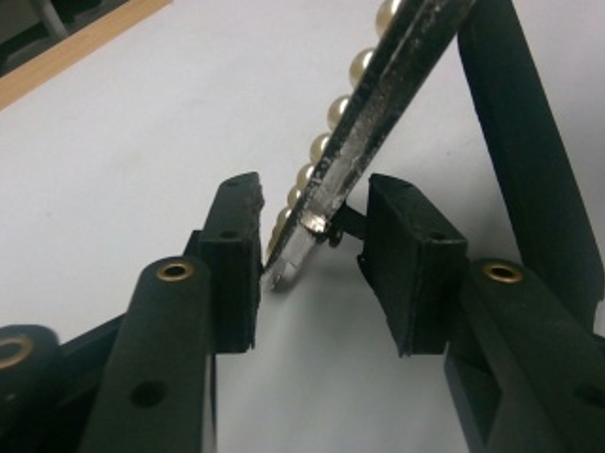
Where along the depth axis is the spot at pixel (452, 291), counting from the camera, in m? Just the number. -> 0.080
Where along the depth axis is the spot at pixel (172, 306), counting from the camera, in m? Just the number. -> 0.065
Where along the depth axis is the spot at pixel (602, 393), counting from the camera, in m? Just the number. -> 0.051
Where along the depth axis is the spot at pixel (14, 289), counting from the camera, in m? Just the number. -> 0.190
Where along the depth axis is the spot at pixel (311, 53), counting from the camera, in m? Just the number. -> 0.310
